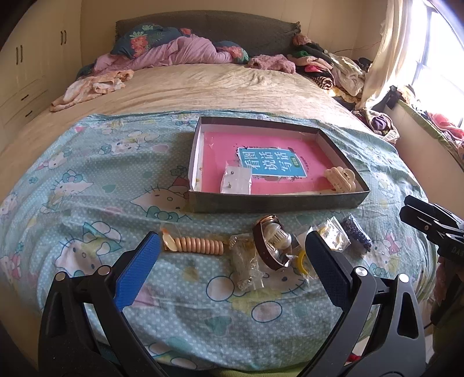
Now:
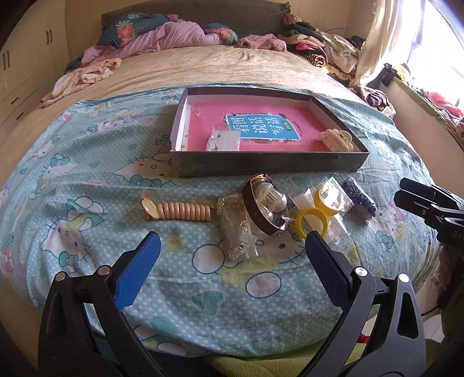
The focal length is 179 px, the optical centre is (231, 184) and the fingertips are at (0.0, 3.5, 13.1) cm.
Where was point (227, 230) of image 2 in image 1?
[238, 264]
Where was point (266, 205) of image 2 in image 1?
[273, 243]
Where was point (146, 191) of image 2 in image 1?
[164, 225]
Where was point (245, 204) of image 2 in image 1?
[254, 242]
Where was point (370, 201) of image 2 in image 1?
[366, 238]
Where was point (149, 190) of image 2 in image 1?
[167, 225]
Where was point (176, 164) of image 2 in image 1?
[193, 202]
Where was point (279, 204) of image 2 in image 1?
[284, 243]
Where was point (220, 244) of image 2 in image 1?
[231, 276]
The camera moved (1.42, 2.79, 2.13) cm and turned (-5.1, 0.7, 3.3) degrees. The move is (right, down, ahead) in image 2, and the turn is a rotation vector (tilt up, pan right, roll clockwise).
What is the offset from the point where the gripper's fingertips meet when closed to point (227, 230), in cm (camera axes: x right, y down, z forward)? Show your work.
Match in image 1: (238, 264)
Lens distortion: too large to triangulate
Estimated depth ≈ 17.4 cm
Right of the camera = (x − centre x) × depth / focal length = (227 − 231) × 17.4 / 179 = -0.4 cm
Down from the camera = (y − centre y) × depth / focal length = (230 − 184) × 17.4 / 179 = 4.5 cm
Offset = (right, down, depth) − fingertips = (-0.4, 4.5, 17.4) − (0.0, 3.5, 13.1) = (-0.4, 1.0, 4.3) cm
Between the fingers? no
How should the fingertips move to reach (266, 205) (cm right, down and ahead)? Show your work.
Match in image 1: (273, 243)
Lens distortion: too large to triangulate
Estimated depth ≈ 18.5 cm
Right of the camera = (x − centre x) × depth / focal length = (266 − 231) × 18.5 / 179 = 3.6 cm
Down from the camera = (y − centre y) × depth / focal length = (205 − 184) × 18.5 / 179 = 2.2 cm
Offset = (right, down, depth) − fingertips = (3.6, 2.2, 18.5) − (0.0, 3.5, 13.1) = (3.6, -1.3, 5.4) cm
Between the fingers? no
